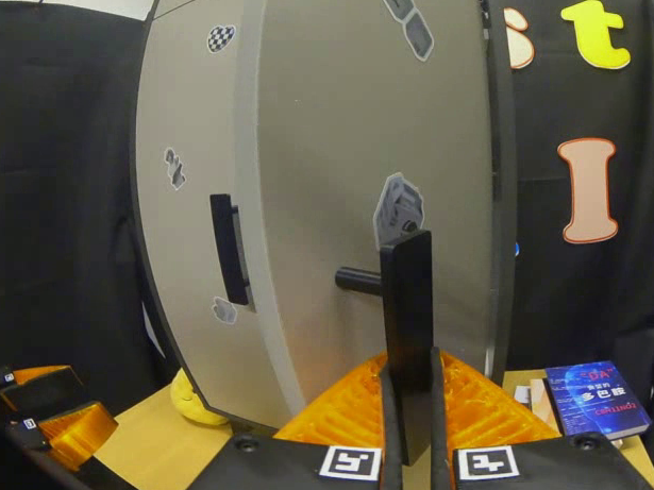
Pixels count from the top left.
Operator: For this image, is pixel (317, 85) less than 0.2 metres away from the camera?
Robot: Yes
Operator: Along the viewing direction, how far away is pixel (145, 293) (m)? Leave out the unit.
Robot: 1.190
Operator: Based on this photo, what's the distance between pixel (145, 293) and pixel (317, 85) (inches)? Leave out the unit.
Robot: 51.4
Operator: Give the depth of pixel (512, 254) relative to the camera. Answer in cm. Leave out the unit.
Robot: 28.9
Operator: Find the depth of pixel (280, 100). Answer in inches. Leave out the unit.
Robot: 5.1
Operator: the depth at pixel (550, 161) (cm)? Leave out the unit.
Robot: 70.3
